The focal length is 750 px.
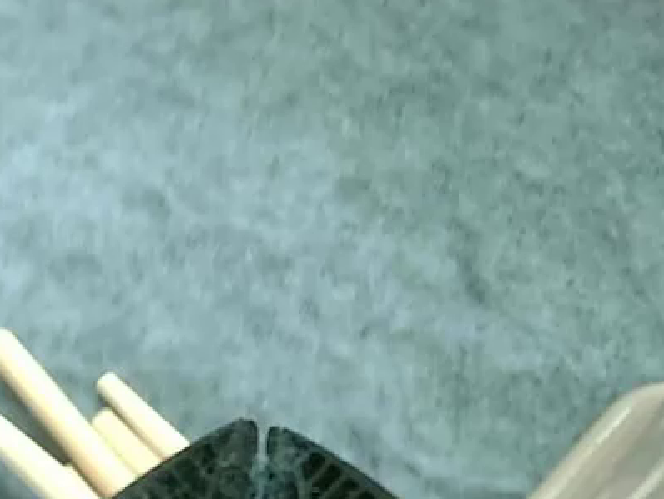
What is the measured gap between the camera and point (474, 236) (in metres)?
0.154

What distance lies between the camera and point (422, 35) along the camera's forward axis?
18.4 cm

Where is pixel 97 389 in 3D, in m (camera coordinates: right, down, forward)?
(-0.041, 0.024, 0.127)

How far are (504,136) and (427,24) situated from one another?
37 millimetres

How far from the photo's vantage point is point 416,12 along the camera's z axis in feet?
0.616

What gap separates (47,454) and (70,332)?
23 mm

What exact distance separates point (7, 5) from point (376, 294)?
109 millimetres

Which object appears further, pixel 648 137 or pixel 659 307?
pixel 648 137

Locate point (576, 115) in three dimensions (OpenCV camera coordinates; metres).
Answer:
(0.055, -0.030, 0.175)

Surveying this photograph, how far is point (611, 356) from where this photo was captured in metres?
0.143

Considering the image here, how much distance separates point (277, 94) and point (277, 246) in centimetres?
4.0

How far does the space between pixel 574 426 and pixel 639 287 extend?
3.4 cm

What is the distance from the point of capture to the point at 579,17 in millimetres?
193

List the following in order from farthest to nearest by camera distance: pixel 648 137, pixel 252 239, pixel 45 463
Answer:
pixel 648 137
pixel 252 239
pixel 45 463

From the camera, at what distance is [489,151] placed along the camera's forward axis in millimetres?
167

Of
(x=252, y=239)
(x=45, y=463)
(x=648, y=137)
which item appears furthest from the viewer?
(x=648, y=137)

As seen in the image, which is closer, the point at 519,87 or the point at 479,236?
the point at 479,236

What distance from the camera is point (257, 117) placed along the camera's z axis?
6.48 inches

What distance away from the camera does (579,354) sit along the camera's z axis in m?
0.143

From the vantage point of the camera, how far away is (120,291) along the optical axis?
0.455 ft

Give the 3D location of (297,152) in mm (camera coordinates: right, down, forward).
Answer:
(-7, -20, 161)

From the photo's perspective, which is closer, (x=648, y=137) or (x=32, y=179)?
(x=32, y=179)

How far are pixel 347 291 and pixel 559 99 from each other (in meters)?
0.072
